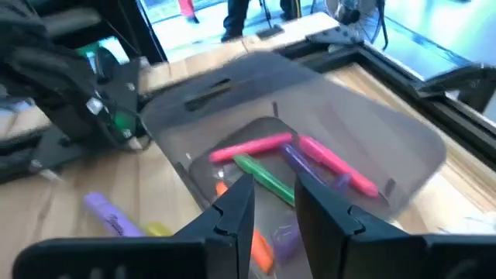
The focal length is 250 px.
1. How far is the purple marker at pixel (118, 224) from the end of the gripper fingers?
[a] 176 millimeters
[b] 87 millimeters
a
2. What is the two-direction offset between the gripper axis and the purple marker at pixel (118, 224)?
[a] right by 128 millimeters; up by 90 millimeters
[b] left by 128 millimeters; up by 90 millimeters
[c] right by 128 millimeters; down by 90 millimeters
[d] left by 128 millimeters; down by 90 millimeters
d
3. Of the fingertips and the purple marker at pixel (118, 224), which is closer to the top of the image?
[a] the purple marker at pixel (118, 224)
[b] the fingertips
b
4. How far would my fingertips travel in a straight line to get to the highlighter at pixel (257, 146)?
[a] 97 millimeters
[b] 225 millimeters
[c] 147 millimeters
c
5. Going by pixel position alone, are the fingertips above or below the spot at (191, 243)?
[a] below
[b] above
b
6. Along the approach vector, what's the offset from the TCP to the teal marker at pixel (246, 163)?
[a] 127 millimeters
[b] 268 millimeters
a
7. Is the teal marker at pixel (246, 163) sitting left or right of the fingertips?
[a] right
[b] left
b
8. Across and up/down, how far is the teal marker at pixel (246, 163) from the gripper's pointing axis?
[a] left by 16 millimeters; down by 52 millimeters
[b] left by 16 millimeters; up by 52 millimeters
a
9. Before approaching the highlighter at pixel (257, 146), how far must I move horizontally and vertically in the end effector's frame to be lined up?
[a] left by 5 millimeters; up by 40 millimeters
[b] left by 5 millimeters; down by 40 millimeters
b
